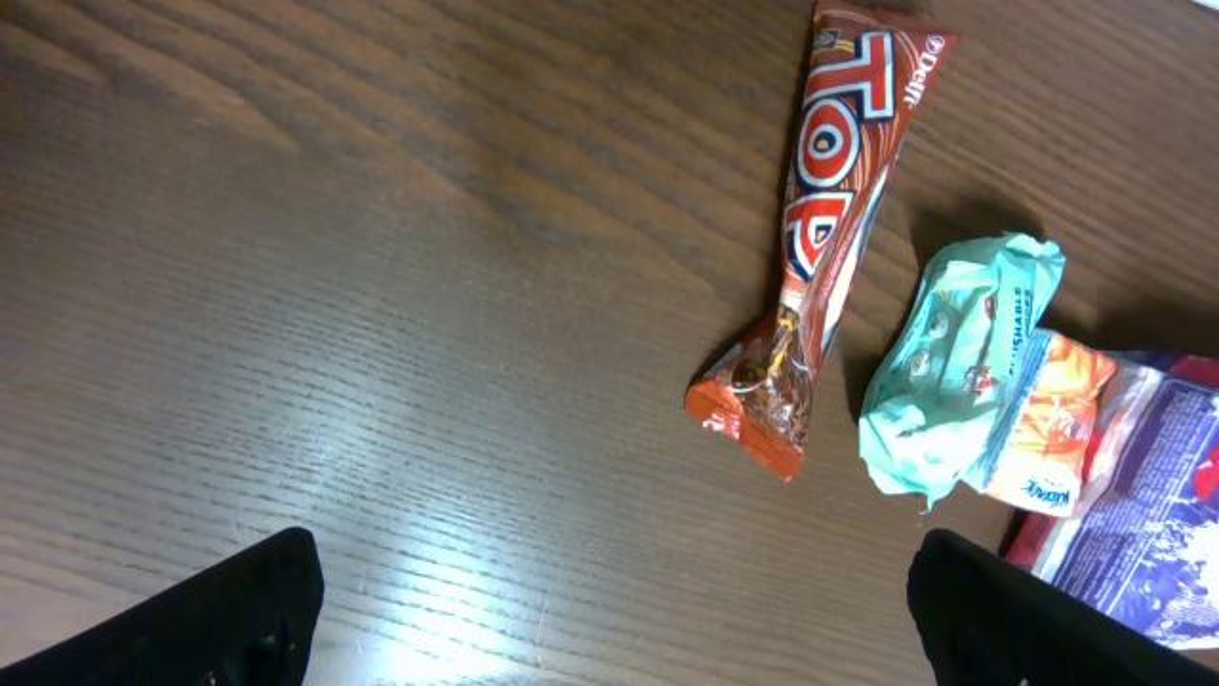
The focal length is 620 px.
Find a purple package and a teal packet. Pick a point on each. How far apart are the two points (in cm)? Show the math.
Purple package: at (1128, 553), depth ≈ 26.9 cm
Teal packet: at (941, 383), depth ≈ 24.6 cm
Offset in the image plane ≈ 12.2 cm
Depth offset = 26.9 − 24.6 = 2.3 cm
Distance = √(offset in the image plane² + depth offset²) = √(12.2² + 2.3²) = 12.4 cm
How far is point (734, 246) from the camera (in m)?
0.25
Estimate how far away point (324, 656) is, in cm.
25.4
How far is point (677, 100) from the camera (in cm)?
23.4
